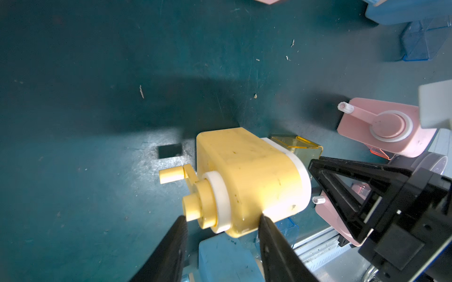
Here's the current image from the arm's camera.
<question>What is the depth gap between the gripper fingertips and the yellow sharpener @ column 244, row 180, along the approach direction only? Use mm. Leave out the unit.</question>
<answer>8</answer>
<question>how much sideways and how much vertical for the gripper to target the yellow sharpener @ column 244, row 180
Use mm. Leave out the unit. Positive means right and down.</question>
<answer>[12, -28]</answer>
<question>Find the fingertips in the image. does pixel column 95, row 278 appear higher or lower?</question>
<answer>lower</answer>
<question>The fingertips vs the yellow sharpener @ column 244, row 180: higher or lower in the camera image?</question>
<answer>lower</answer>
